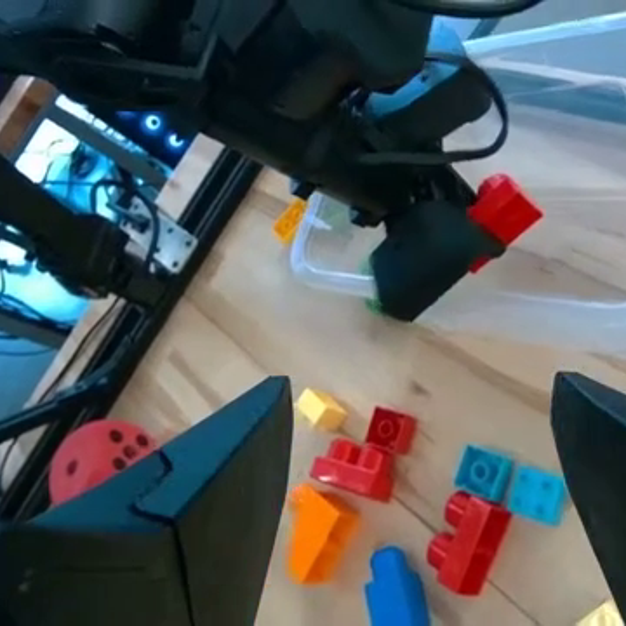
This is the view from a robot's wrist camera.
Looking at this photo, which direction (right or left) should the gripper shift to avoid the block at <484, 468>?
Options: left | right
left
Up or down: which image direction moves the gripper away from the block at <484, 468>?
Options: up | down
up
